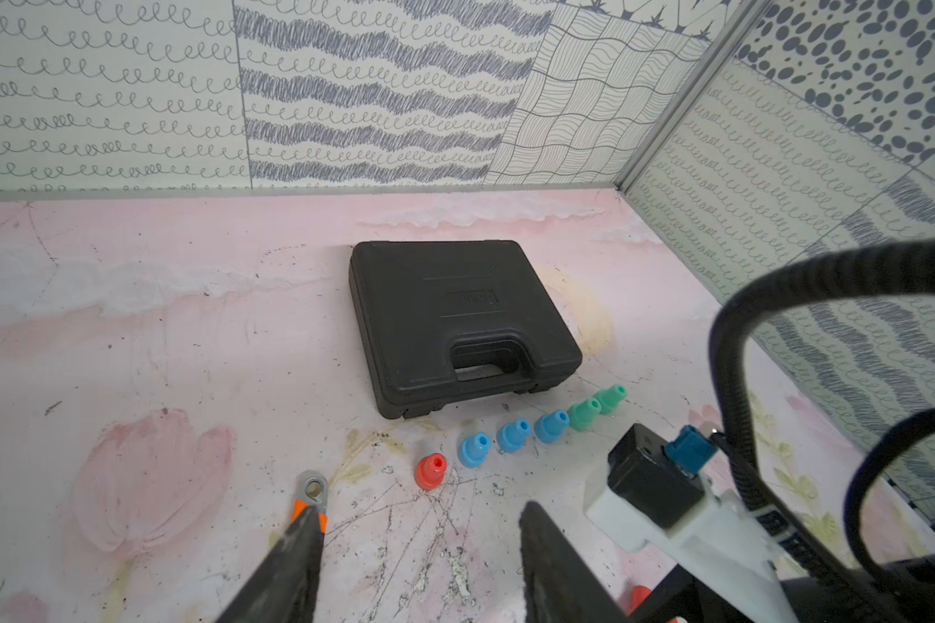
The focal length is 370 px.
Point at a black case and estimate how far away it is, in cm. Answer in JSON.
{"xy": [452, 305], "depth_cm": 39.8}
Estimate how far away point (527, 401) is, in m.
0.432
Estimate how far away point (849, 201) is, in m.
0.567
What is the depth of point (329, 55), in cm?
45.0
